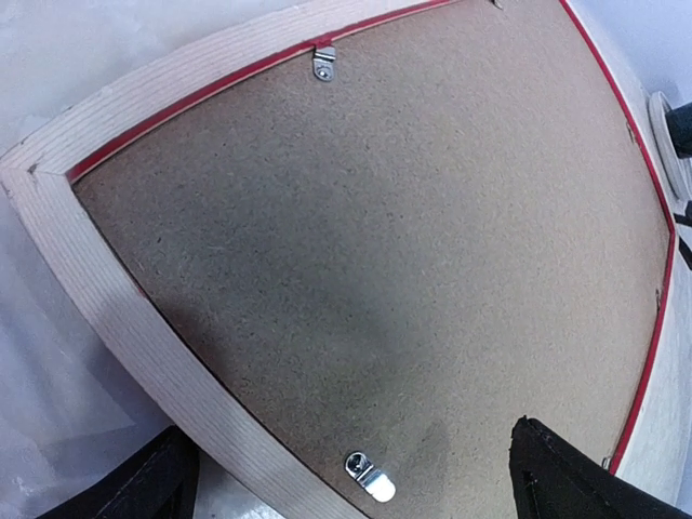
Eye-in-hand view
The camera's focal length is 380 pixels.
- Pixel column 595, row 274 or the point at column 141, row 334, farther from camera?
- pixel column 595, row 274
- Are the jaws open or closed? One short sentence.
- The jaws are open.
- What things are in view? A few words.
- Wooden frame, brown backing board, metal clips, black gripper fingers
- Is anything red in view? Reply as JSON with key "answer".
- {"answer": "yes"}
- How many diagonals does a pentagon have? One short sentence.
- A pentagon has five diagonals.
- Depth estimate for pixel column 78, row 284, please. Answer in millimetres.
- ~76 millimeters
